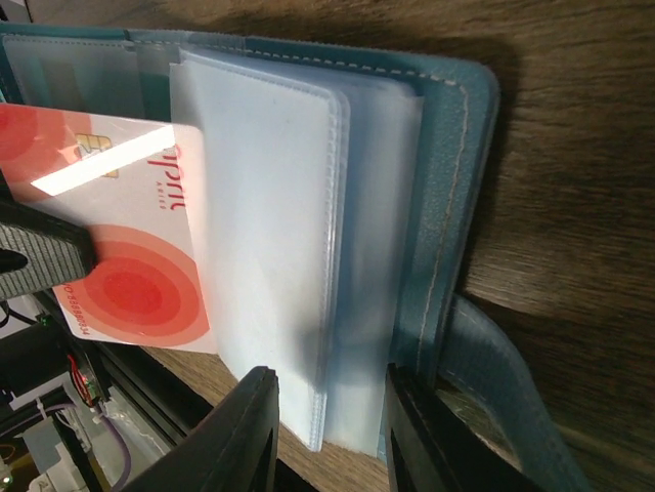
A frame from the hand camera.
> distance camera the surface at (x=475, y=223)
2.8 inches
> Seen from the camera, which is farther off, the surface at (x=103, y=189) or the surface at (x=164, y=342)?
The surface at (x=164, y=342)
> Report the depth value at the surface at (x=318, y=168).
2.8 inches
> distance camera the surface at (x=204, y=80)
3.4 inches
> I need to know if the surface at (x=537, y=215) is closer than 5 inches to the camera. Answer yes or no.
Yes
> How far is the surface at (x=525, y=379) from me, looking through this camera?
2.8 inches
